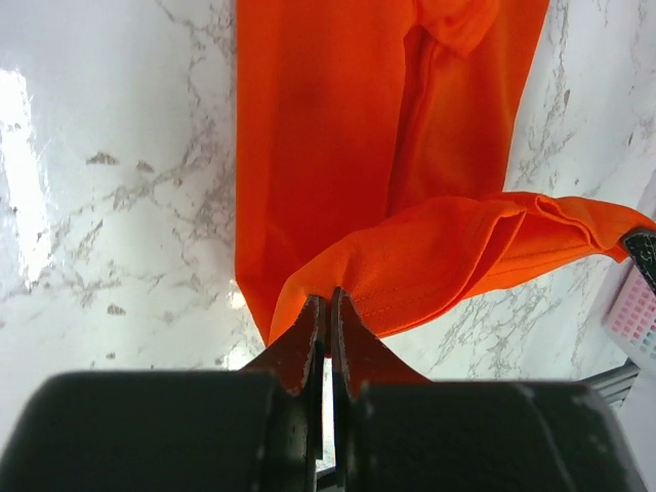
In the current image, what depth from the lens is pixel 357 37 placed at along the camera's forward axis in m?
0.23

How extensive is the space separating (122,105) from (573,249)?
0.784 feet

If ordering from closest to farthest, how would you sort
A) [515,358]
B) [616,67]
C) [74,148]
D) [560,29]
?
1. [74,148]
2. [560,29]
3. [616,67]
4. [515,358]

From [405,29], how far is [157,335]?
24.3cm

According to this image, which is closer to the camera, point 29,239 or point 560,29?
point 29,239

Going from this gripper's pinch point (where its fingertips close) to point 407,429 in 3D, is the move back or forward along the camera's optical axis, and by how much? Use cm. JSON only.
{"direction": "back", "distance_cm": 11.9}

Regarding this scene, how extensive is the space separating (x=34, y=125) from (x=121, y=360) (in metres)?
0.15

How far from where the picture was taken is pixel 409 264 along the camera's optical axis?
16.6 cm

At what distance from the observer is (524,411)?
3.2 cm

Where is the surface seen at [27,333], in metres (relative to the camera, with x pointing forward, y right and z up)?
(0.223, -0.173, -0.048)

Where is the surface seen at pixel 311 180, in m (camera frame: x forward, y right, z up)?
(0.255, -0.014, 0.042)

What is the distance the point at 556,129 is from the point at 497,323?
208mm

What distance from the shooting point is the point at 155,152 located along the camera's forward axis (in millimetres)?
215

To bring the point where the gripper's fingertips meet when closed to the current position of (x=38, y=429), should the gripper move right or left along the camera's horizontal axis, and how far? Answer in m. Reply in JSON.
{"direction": "left", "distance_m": 0.021}

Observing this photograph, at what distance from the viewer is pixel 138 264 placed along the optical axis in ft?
0.78

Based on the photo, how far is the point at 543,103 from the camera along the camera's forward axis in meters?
0.33

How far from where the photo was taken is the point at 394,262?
0.16m

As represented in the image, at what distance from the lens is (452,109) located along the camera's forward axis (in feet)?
0.91

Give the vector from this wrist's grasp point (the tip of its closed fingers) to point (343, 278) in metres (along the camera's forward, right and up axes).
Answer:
(0.004, 0.006, 0.007)

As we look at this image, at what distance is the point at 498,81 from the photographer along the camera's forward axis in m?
0.28

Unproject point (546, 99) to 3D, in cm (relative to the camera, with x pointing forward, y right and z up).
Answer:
(33.2, 17.8, 12.3)

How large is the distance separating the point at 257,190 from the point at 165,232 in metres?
0.06

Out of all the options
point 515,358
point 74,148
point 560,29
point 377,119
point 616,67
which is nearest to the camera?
point 74,148

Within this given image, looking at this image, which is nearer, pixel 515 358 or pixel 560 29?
pixel 560 29

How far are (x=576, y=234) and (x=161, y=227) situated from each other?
22.5cm

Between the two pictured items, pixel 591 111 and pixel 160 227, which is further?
pixel 591 111

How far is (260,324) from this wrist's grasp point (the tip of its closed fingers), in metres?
0.11
